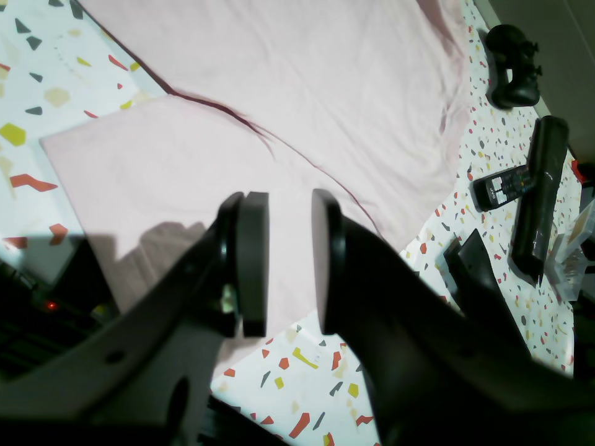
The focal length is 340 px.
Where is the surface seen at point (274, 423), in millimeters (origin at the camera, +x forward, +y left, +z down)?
(260, 18, 155)

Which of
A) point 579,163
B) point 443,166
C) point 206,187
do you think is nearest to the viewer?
point 206,187

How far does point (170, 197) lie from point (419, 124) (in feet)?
1.138

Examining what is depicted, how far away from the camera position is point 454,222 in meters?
0.462

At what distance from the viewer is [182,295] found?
7.0 cm

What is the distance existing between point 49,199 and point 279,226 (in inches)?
6.53

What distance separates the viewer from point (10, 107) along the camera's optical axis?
7.57 inches

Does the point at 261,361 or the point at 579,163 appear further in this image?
the point at 579,163

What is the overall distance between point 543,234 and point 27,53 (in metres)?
0.663

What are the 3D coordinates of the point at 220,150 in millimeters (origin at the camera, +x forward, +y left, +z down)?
(274, 63, -59)

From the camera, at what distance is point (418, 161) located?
1.433 feet

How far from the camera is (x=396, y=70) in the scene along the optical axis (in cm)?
44.0

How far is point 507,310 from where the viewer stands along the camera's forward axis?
1.464 ft

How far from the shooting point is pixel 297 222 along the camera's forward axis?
1.010 ft

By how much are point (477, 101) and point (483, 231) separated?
22.0 centimetres

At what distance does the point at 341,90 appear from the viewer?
14.75 inches

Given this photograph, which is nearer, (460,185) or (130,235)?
(130,235)

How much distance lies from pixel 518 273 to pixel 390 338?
0.577 m

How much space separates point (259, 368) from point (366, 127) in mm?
277

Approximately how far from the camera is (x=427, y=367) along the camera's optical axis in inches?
2.26

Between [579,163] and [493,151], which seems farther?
[579,163]

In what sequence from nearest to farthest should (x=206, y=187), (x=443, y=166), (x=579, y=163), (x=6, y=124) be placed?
1. (x=6, y=124)
2. (x=206, y=187)
3. (x=443, y=166)
4. (x=579, y=163)

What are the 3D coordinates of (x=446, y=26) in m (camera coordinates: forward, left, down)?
(0.527, -0.228, -0.301)
